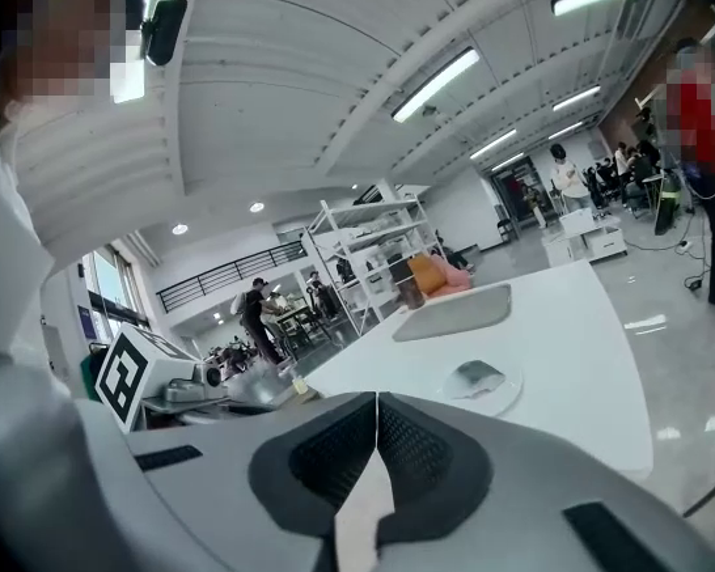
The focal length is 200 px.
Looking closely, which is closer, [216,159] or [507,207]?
[216,159]

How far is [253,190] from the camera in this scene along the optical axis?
7.972 ft

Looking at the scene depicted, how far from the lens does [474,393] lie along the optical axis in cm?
22.5

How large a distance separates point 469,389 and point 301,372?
8.805 ft

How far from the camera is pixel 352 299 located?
268.3 cm

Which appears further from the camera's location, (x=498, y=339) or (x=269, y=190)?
(x=269, y=190)

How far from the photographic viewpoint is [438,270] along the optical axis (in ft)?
7.447

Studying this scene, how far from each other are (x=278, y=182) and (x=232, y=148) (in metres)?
0.846

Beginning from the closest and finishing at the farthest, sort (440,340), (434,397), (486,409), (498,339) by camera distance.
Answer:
1. (486,409)
2. (434,397)
3. (498,339)
4. (440,340)

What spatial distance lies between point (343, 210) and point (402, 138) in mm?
2074

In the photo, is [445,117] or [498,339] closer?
[498,339]

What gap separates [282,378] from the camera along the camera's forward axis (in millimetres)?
2568

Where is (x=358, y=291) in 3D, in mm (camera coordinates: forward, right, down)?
(2544, 6, 67)

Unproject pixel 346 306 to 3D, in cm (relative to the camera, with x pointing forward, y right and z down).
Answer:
(272.6, -15.7, 28.9)

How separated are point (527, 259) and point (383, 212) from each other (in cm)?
274.3

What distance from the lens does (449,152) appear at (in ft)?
13.072

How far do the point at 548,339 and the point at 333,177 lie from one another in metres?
3.583

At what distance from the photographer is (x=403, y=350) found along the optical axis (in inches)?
20.40

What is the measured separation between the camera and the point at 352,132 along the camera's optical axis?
224.4 cm

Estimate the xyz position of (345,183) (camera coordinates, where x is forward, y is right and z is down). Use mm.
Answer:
(3394, -251, -1852)

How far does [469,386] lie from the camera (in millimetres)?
239

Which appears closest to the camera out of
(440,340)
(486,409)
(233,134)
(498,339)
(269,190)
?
(486,409)

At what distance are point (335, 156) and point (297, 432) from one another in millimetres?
3246
